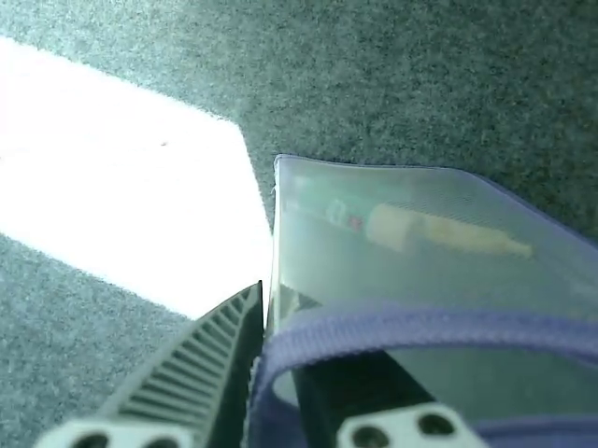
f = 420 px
How far does the camera sit from point x=342, y=405 (inches)? Leave out the unit. -> 3.2
How far does the camera sit from point x=353, y=410 (inches)? Leave out the unit. -> 3.2
How far does the camera sit from point x=67, y=134 (inches)? Leave out the unit. -> 11.6
How far does the camera sit from point x=15, y=109 (inches)? Leave out the unit. -> 11.8
How far does the camera sit from point x=23, y=57 (inches)? Leave out the unit. -> 11.9
